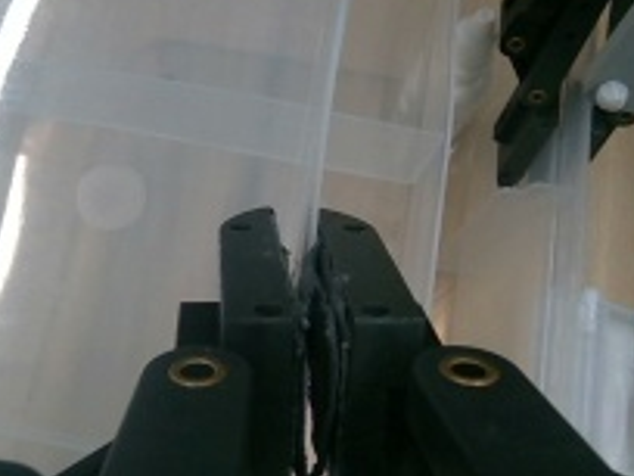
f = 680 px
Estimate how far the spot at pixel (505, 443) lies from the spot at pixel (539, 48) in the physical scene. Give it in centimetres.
I get 16.7 cm.

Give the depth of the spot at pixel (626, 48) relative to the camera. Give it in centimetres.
About 15.3 cm from the camera.

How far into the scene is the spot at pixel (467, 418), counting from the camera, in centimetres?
7.1 cm.

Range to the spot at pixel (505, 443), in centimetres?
That's 6.7 cm.

